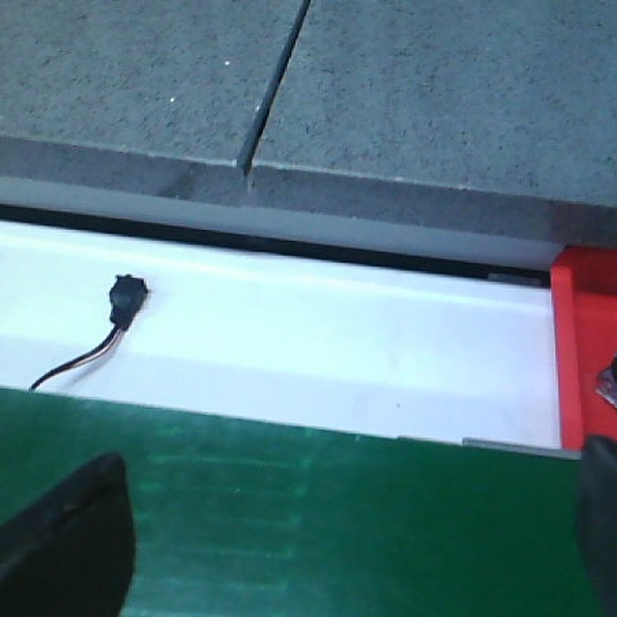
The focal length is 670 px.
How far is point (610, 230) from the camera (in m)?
0.431
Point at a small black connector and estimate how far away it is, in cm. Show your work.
Pixel: (127, 294)
Opposite edges: (113, 323), (136, 277)
Apparent size = sqrt((136 - 113)**2 + (323 - 277)**2) = 51 px
True size ~ 3.5 cm
Depth = focal length * true size / apparent size = 670 * 3.5 / 51 = 46.0 cm
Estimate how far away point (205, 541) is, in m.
0.310
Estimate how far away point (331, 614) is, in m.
0.293
